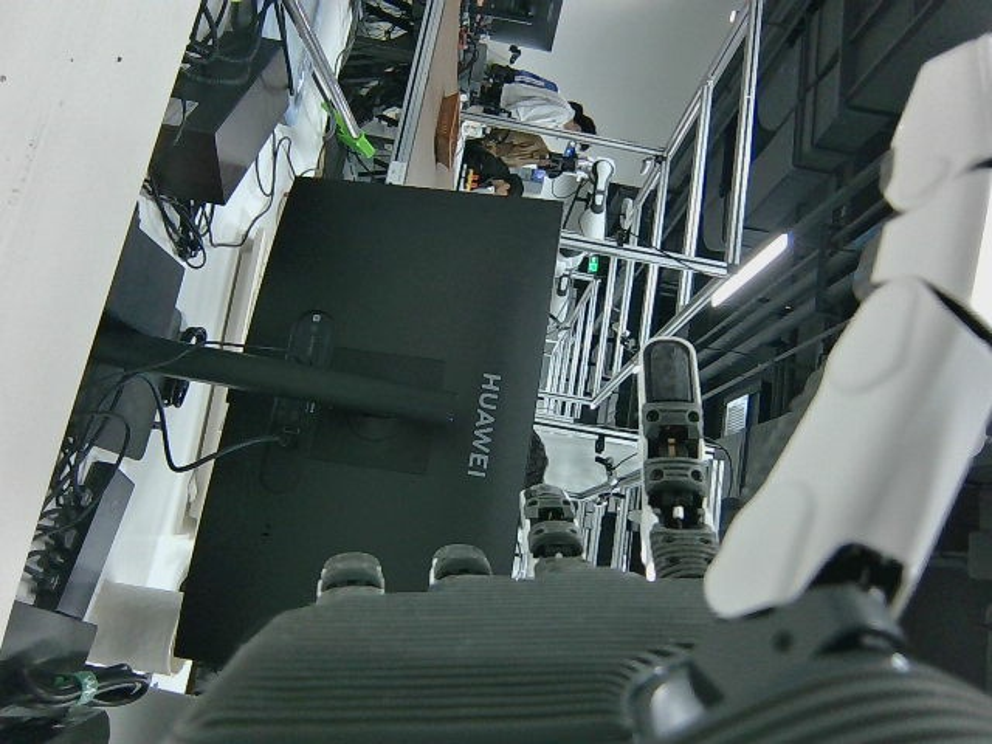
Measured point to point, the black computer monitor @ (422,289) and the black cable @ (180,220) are 263 mm apart.
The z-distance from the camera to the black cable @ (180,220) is 752 mm.
